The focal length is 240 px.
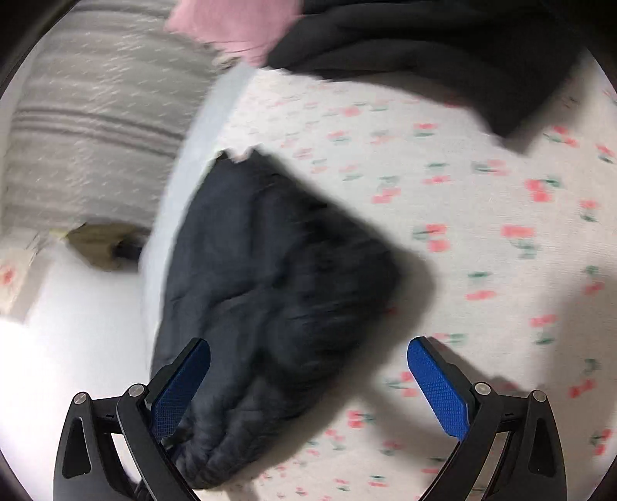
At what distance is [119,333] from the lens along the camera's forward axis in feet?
4.446

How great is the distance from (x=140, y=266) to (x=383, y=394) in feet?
6.346

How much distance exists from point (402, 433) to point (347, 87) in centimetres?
28.5

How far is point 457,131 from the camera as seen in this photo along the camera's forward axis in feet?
0.350

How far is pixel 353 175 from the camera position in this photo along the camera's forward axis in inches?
6.54

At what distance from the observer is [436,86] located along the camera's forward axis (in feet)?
0.379

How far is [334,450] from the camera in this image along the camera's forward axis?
13.8 cm

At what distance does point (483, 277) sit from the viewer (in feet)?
0.309

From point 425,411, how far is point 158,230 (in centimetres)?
120.6

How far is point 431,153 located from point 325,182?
0.091 metres

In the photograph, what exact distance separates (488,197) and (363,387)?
0.434 ft

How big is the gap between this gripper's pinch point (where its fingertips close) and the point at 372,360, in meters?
0.041

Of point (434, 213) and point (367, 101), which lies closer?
point (434, 213)

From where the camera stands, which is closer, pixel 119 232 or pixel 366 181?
pixel 366 181

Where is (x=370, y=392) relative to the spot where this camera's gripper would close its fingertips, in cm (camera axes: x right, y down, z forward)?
(3.6, 4.0, 0.1)

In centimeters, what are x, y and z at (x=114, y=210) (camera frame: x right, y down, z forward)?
(-183.9, -54.2, 163.5)

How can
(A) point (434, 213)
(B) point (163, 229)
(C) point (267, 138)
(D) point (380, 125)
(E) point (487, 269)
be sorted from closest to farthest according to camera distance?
(E) point (487, 269), (A) point (434, 213), (D) point (380, 125), (C) point (267, 138), (B) point (163, 229)

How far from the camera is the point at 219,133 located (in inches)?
19.14

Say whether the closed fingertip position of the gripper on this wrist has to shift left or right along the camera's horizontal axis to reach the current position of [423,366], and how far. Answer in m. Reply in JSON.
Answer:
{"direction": "right", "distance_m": 0.048}

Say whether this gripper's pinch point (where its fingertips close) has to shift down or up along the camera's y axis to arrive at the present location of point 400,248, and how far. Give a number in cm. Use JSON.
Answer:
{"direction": "up", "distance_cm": 4.8}

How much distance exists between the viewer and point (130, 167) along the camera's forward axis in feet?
5.010

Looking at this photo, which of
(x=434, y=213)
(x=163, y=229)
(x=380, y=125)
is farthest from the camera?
(x=163, y=229)

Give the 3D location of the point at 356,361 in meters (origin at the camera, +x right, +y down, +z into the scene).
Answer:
(0.029, 0.059, 0.141)

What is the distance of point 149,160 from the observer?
1.603 meters

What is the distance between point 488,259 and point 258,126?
35.2cm

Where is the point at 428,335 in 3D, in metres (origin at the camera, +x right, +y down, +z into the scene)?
(0.062, 0.035, 0.112)

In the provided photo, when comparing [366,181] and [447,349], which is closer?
[447,349]
